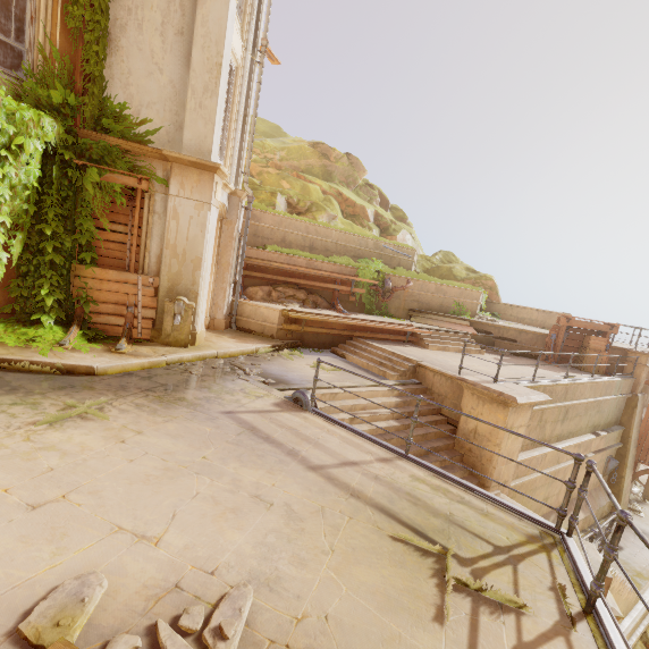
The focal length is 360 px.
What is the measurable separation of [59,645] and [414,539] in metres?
3.01

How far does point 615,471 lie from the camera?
1474 centimetres

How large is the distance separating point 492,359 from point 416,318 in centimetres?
376

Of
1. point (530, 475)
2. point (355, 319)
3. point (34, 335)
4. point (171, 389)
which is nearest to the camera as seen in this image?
point (171, 389)

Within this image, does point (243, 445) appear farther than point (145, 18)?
No

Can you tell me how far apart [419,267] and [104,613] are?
76.9ft

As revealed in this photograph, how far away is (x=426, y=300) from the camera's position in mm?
17363

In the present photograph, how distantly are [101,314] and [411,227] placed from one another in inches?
1093

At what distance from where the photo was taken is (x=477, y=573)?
3.46 m

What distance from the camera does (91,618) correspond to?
94.1 inches

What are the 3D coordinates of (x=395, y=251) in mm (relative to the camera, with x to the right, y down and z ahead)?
(3582, -3685, 18519)

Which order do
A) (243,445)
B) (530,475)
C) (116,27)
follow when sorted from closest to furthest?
(243,445) → (116,27) → (530,475)

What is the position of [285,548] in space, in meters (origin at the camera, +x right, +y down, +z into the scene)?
(-0.37, 2.09, 3.33)

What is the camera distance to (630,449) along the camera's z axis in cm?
1518

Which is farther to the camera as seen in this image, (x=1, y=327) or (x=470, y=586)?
(x=1, y=327)

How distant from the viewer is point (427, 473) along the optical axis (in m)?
5.24

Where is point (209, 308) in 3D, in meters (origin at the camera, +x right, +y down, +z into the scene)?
(-3.76, -0.53, 11.81)

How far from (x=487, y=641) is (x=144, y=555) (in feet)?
9.26

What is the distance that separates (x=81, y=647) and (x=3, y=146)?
8.37 metres

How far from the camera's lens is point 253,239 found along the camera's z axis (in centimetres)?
1485

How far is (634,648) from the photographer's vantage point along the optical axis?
10.2 meters

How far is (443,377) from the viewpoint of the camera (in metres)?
10.1

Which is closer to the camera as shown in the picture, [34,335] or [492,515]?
[492,515]
